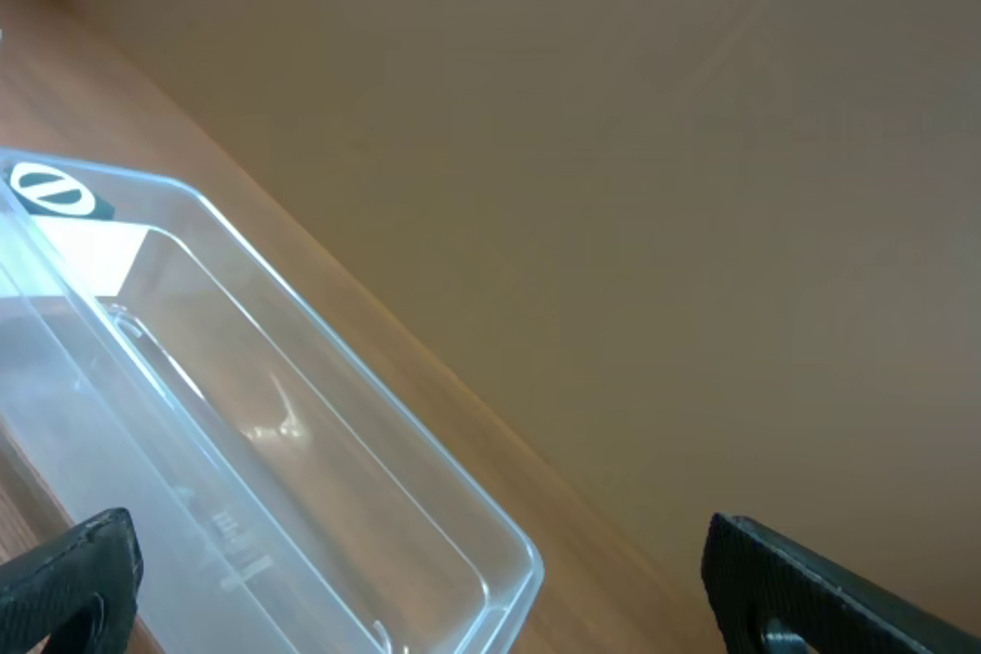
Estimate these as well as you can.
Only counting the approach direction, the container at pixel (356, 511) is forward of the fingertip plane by 22.9 cm.
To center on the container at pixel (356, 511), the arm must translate left.
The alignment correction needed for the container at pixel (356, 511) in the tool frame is 5.5 cm to the left and 20.0 cm down.
